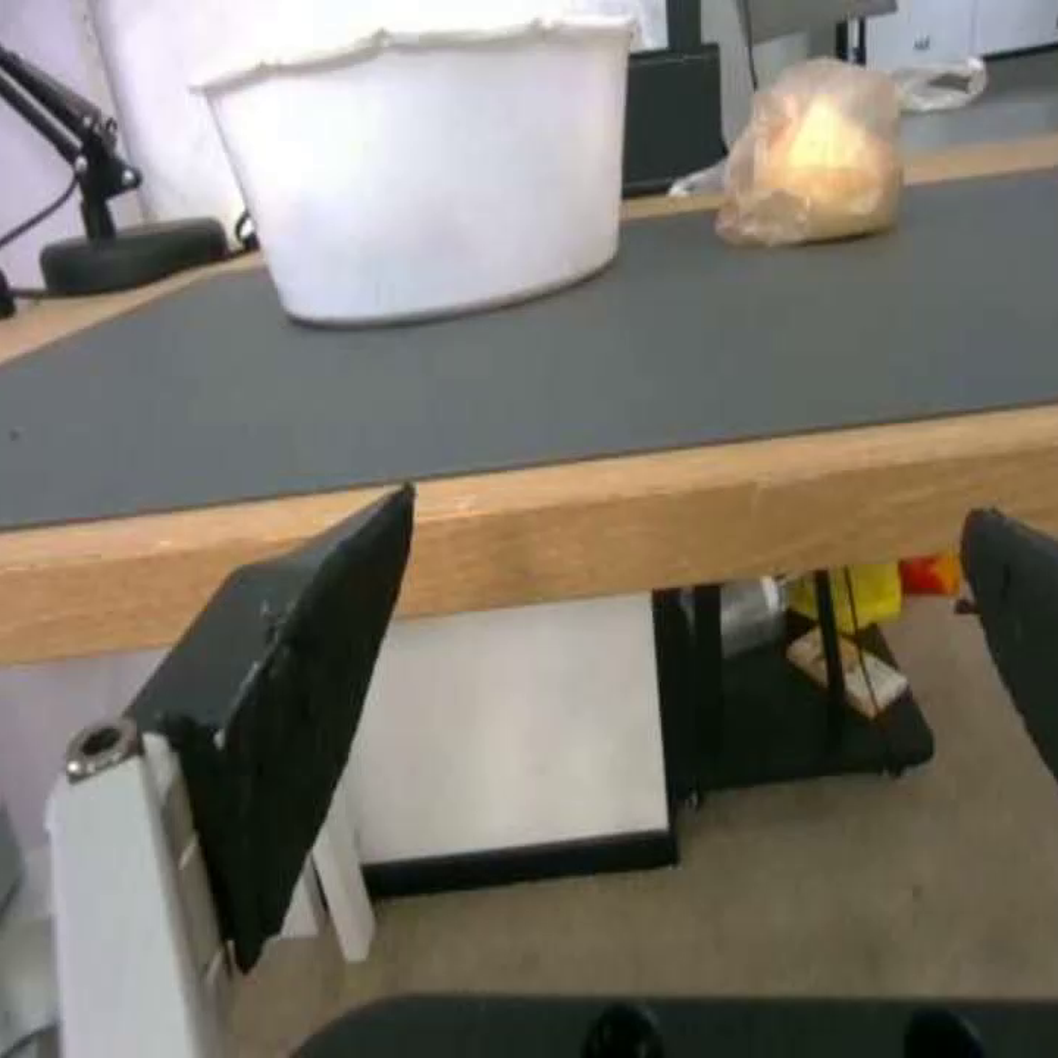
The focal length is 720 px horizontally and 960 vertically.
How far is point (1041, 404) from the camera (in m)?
0.205
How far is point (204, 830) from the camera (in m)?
0.079
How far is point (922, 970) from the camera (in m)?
0.951
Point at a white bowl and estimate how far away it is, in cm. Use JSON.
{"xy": [426, 174], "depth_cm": 32.7}
